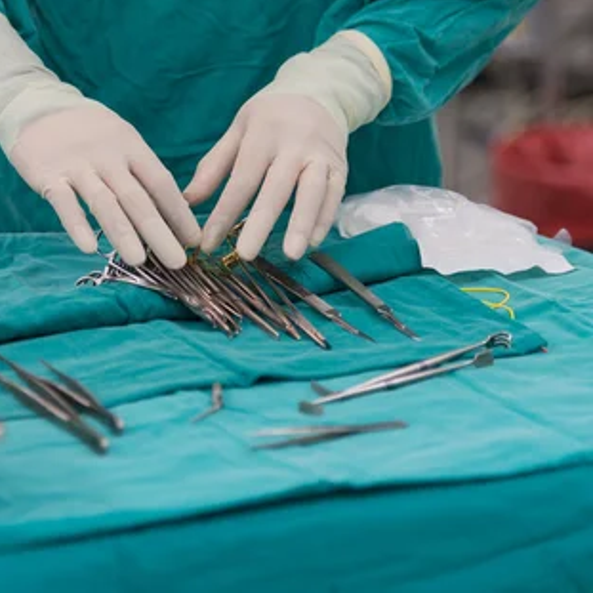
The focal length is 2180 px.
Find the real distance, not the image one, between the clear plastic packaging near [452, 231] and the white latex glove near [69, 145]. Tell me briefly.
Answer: Around 0.3 m.
